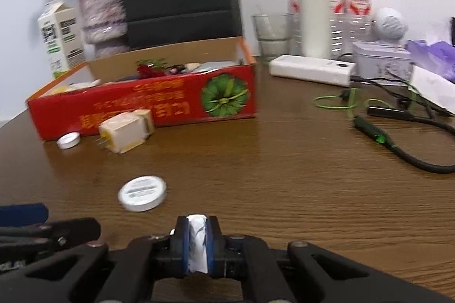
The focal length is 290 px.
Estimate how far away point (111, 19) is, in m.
0.609
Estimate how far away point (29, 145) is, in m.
0.406
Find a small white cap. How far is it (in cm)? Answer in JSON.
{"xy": [69, 140], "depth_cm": 37.0}
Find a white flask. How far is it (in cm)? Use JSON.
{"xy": [310, 4], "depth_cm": 44.9}
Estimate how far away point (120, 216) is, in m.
0.240
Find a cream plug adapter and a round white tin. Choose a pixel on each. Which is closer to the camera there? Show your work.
Cream plug adapter: at (126, 131), depth ≈ 32.8 cm
Round white tin: at (142, 193), depth ≈ 25.0 cm
Comparison: 25.0 < 32.8
Closer to the camera: round white tin
